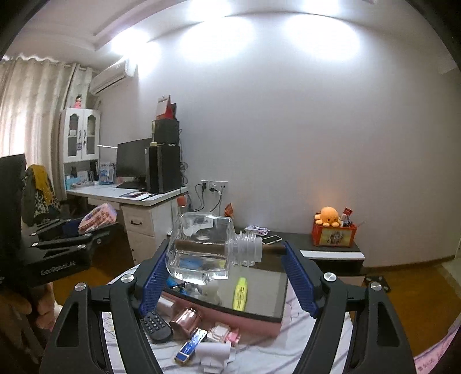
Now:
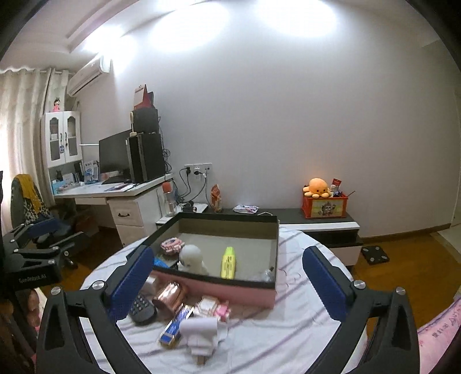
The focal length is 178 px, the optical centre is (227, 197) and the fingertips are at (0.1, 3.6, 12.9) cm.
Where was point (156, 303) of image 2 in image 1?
[172, 324]
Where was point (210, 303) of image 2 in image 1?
[223, 330]
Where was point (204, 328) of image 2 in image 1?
[218, 352]
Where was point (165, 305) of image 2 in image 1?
[182, 327]
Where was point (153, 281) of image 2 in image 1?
[171, 304]
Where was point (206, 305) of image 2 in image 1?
[219, 331]
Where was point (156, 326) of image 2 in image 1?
[172, 344]
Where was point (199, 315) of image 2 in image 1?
[212, 339]
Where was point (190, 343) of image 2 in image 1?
[204, 363]
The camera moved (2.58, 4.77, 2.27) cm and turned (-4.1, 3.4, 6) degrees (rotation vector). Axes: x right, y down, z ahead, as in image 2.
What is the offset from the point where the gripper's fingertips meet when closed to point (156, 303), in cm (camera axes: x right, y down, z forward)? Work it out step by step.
Same point in image 1: (172, 324)
Lens distortion: too large to triangulate
Depth by eye ~ 22.4 cm
Right of the camera ~ -11.0 cm
Down from the camera ~ 16.4 cm
From the fingertips = (right, down, depth) - fingertips = (-11.0, 16.4, 22.4) - (0.1, 3.6, 12.9) = (-11.1, 12.8, 9.5) cm
Between the fingers? no
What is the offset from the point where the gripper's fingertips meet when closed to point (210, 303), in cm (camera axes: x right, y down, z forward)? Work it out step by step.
Same point in image 1: (223, 330)
Lens distortion: too large to triangulate
Depth by eye ~ 22.6 cm
Right of the camera ~ -2.4 cm
Down from the camera ~ 15.6 cm
From the fingertips = (right, down, depth) - fingertips = (-2.4, 15.6, 22.6) - (0.1, 3.6, 12.9) = (-2.5, 12.0, 9.7) cm
Between the fingers? no
